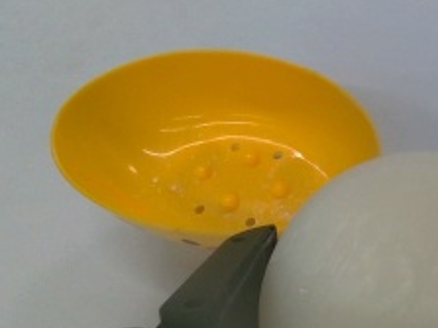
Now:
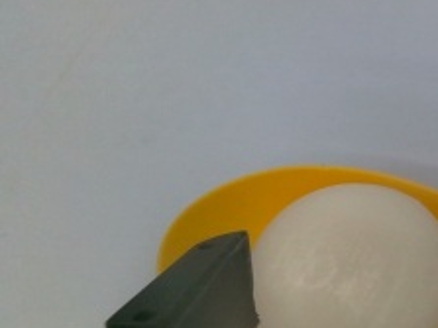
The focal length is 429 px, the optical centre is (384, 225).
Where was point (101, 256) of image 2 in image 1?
[21, 162]
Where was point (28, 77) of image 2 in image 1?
out of view
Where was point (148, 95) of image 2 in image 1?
[77, 27]
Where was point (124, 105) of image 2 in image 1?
[53, 35]
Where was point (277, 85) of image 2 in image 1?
[197, 17]
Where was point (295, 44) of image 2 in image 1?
out of view
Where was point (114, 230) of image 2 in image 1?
[36, 141]
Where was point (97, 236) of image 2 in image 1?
[19, 146]
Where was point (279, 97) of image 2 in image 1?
[198, 27]
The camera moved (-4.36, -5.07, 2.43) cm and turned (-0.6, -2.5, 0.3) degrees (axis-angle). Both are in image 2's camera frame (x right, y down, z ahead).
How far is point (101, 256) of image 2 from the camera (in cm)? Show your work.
In image 1: (21, 162)
Lens distortion: small
With the camera's turn undone = (21, 162) rotated by (0.6, 2.5, -0.3) degrees = (51, 161)
Parallax in y = 161 − 256 = -95 px
Pixels from centre = 161 − 225 = -64 px
Depth = (focal length × move down − pixels from centre × move ahead) ÷ parallax = (429 × (-5.07) − (-64) × 2.43) ÷ (-95) = (-2175.03 − (-155.52)) ÷ (-95) = -2019.51 ÷ (-95) = 21.3 cm
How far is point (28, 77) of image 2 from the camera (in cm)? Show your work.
In image 1: out of view, so can't triangulate
Depth ≈ 27.6 cm
